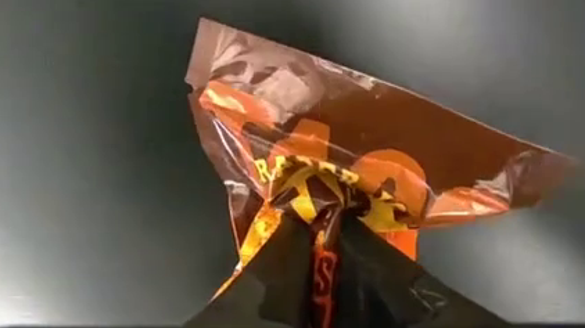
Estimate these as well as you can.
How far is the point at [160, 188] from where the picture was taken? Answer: ~12.2 cm
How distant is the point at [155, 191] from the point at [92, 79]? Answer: ~3.4 cm
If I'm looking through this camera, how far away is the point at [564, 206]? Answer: ~12.4 cm
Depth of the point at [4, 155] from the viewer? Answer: ~12.0 cm
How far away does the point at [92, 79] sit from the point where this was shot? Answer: ~11.4 cm
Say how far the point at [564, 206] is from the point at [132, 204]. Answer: ~11.9 cm
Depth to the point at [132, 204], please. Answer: ~12.4 cm
